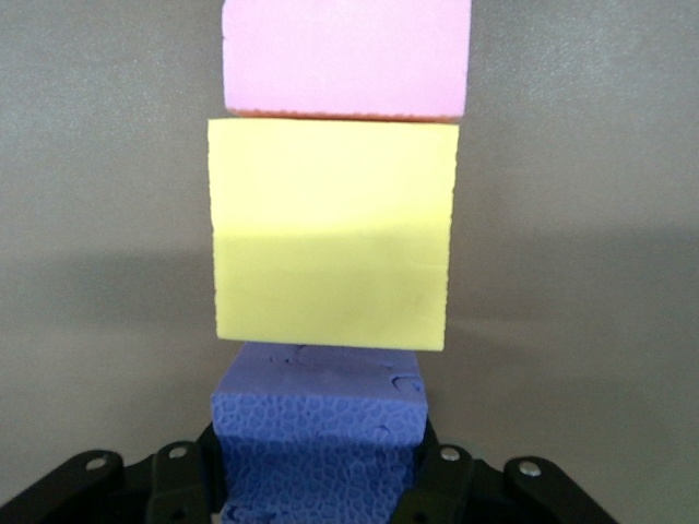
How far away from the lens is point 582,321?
0.173m

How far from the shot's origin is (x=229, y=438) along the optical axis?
118 millimetres

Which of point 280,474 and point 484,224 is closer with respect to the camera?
point 280,474

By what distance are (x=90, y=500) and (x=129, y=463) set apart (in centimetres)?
11.4

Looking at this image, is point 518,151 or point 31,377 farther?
point 31,377

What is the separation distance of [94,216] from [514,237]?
0.550 ft

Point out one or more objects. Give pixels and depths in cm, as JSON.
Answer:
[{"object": "yellow block", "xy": [330, 251], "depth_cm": 11.6}, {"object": "purple block", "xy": [318, 438], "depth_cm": 11.7}, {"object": "pink block", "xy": [346, 56], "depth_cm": 10.2}]

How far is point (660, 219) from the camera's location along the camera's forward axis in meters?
0.162

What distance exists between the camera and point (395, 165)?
4.31 inches

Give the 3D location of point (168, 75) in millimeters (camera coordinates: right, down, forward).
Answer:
(-68, -71, 156)

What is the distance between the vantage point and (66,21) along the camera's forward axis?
6.01 inches

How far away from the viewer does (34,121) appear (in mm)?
161

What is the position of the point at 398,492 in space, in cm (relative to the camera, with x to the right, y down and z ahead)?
(1.3, 6.5, 12.0)

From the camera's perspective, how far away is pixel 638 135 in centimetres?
15.5

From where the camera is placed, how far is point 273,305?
0.398 ft

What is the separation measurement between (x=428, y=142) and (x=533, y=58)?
0.076 m

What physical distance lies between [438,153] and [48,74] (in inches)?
5.92

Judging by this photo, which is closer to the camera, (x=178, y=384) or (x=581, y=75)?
(x=581, y=75)
